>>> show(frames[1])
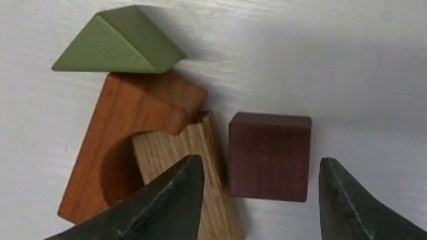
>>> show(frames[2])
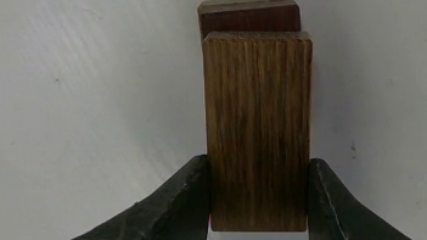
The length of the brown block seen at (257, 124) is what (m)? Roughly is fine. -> about 0.06 metres
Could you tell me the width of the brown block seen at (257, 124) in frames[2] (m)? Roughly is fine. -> about 0.03 metres
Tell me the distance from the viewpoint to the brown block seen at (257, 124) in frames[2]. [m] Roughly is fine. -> about 0.13 metres
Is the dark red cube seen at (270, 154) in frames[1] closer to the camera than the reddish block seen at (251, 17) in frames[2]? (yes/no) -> no
